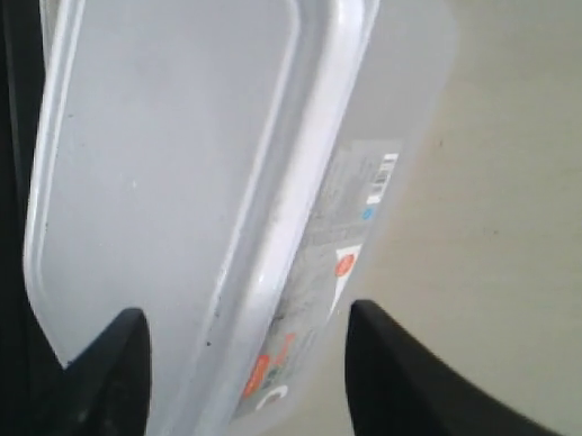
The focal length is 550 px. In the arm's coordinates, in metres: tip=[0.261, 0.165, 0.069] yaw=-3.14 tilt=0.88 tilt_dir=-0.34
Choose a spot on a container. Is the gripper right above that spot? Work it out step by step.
Container: pixel (191, 194)
Where the gripper would land: (421, 291)
Offset right in the image ≈ -0.047 m
Offset up in the image ≈ 0.028 m
Image right, in the arm's axes = (cos(yaw), sin(yaw)) = (cos(-3.14), sin(-3.14)) = (-1.000, -0.002)
Image up, in the arm's axes = (-sin(yaw), cos(yaw)) = (0.002, -1.000)
Move = offset right × image right + offset up × image up = -0.047 × (-1.000, -0.002) + 0.028 × (0.002, -1.000) = (0.047, -0.028) m
Target = tip + move = (0.261, 0.165) + (0.047, -0.028) = (0.308, 0.137) m
Distance to move = √(0.047² + (-0.028)²) = 0.055 m
Lined up (within 0.02 m)? 0.055 ≥ 0.02, so no
